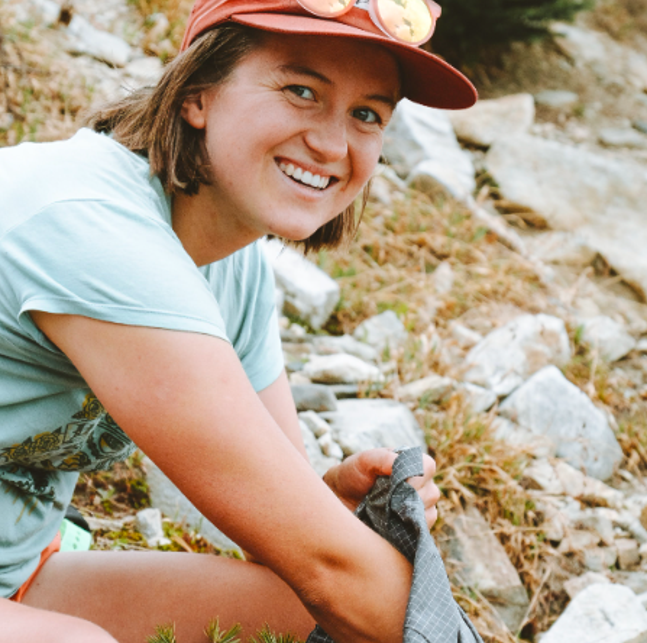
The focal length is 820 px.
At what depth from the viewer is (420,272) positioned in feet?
14.3

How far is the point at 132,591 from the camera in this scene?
1.85 metres

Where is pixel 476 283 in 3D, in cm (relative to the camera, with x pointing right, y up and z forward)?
(80, 20, 430)

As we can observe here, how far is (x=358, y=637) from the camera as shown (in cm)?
142

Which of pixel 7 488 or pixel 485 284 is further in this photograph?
pixel 485 284

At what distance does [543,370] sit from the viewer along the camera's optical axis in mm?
3570

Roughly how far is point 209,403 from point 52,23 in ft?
13.9

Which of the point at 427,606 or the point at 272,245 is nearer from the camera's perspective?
the point at 427,606

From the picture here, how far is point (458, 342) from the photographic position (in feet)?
12.7

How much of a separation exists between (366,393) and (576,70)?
200 inches

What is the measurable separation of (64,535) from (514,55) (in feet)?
20.3

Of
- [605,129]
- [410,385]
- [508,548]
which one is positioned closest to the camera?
[508,548]

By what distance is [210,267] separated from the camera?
1.79 metres

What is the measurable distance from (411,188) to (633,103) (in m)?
3.15

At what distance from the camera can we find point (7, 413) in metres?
1.42

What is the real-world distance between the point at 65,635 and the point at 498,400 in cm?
261

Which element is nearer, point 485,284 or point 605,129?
point 485,284

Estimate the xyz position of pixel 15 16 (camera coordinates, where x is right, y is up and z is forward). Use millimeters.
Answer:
(-1691, 1671, 4346)

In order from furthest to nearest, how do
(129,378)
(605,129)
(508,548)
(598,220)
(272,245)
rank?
(605,129), (598,220), (272,245), (508,548), (129,378)

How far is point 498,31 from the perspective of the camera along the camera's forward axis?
20.6 feet

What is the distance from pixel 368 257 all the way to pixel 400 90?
2613mm

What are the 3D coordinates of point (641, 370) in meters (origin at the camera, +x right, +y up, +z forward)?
(1.63, -0.24, 4.27)

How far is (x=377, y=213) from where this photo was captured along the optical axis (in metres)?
4.69
